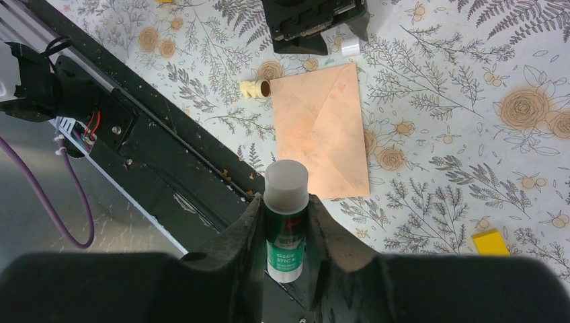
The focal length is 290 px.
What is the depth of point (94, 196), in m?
0.490
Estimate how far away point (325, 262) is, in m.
0.074
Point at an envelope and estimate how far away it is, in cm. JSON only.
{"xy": [315, 97], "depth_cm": 36.6}
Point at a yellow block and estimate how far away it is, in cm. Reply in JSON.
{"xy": [489, 243], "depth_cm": 30.4}
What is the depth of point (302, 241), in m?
0.137
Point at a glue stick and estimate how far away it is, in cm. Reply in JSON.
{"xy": [286, 195], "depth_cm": 11.4}
